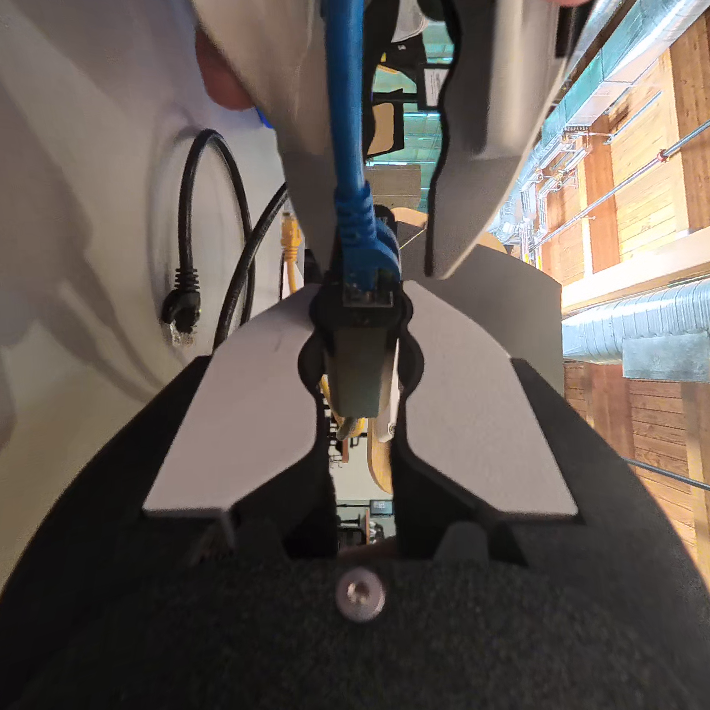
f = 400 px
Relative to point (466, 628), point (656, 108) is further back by 132.1 inches.
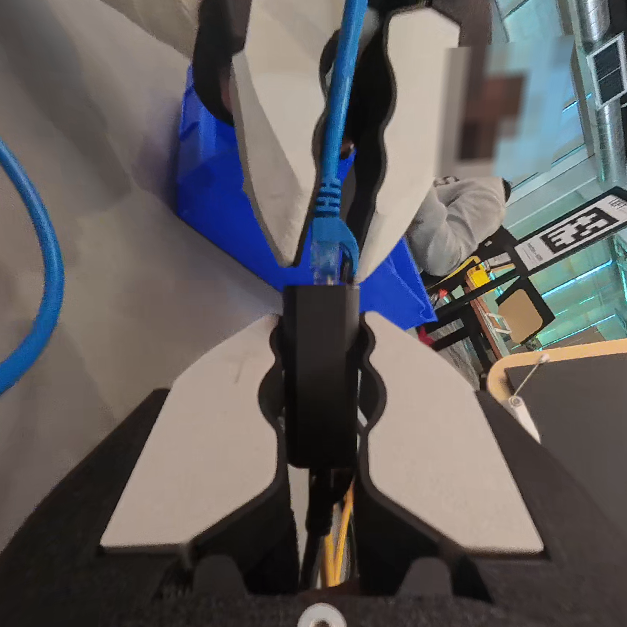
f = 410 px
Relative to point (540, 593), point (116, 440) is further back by 1.1 inches.
